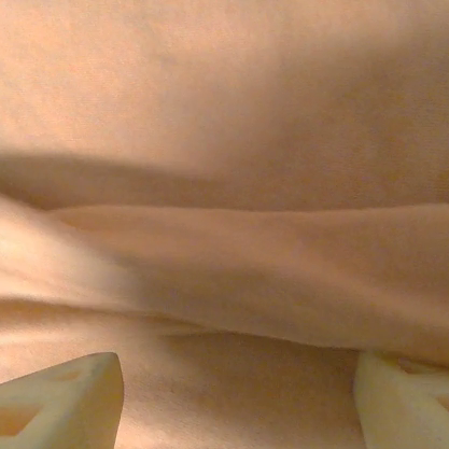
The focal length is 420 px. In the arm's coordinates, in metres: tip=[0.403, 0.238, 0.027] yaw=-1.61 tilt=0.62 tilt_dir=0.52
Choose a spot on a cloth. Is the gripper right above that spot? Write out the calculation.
Cloth: pixel (234, 172)
Going straight down, the gripper lands at: (251, 362)
Offset right in the picture ≈ -0.005 m
Offset up in the picture ≈ 0.047 m
Picture right, in the arm's axes = (cos(yaw), sin(yaw)) = (cos(-1.61), sin(-1.61)) = (-0.039, -0.999)
Picture up, in the arm's axes = (-sin(yaw), cos(yaw)) = (0.999, -0.039)
Move = offset right * picture right + offset up * picture up = -0.005 * (-0.039, -0.999) + 0.047 * (0.999, -0.039) = (0.047, 0.003) m
Goal = tip + move = (0.403, 0.238) + (0.047, 0.003) = (0.450, 0.241) m
Length of the move = sqrt(0.047^2 + 0.003^2) = 0.047 m
Lined up (within 0.02 m)? 0.047 >= 0.02, so no
